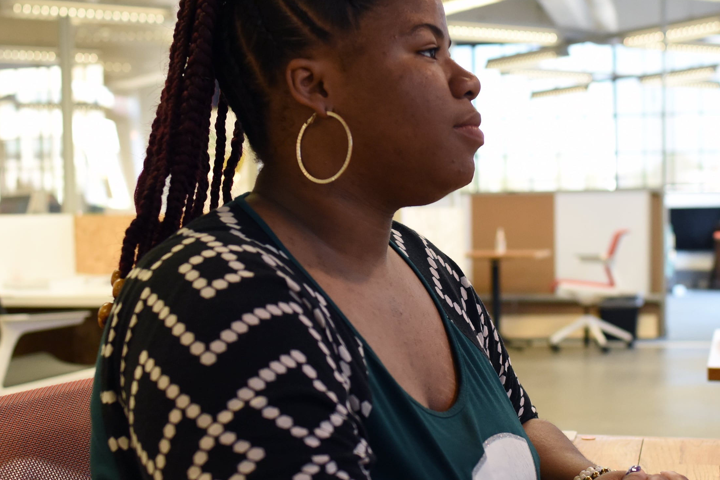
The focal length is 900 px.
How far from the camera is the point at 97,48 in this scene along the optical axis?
24.0 feet

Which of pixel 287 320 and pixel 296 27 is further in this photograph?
pixel 296 27

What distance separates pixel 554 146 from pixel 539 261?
17.8 ft

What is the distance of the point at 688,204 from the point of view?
14131 mm

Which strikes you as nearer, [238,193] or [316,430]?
[316,430]

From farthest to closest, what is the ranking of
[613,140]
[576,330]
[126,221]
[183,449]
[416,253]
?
[613,140] → [576,330] → [126,221] → [416,253] → [183,449]

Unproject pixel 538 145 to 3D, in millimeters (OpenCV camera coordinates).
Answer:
(2733, -1441, 13657)

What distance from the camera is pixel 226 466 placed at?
24.3 inches

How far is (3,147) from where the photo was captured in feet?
17.6

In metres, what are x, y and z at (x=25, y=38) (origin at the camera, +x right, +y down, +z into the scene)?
(-2.13, -1.28, 6.02)

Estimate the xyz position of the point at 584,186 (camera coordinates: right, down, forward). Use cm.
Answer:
(350, -83, 1384)

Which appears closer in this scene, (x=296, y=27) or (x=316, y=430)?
(x=316, y=430)

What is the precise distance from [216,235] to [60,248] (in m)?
4.61

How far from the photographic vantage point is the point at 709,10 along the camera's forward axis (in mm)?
12927

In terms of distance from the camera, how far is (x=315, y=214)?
2.96 feet

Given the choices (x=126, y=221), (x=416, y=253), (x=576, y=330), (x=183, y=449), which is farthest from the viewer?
(x=576, y=330)

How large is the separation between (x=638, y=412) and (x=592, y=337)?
3.04 metres

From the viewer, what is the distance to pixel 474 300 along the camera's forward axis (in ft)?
3.79

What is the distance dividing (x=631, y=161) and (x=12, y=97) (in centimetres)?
1029

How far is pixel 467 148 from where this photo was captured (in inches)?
35.1

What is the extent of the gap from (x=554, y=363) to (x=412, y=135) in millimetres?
6275

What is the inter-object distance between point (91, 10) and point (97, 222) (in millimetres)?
1682

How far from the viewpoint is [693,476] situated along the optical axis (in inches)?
46.5
